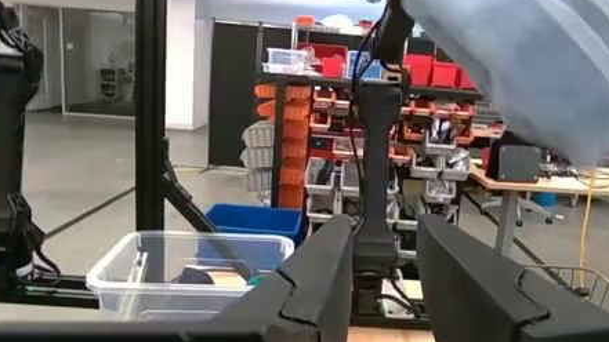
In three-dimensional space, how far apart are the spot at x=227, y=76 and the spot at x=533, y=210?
approximately 342 centimeters
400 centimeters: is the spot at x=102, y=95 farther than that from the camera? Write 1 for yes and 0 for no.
1
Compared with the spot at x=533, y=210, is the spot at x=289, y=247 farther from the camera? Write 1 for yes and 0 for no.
0
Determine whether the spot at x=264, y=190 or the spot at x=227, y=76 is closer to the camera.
the spot at x=264, y=190
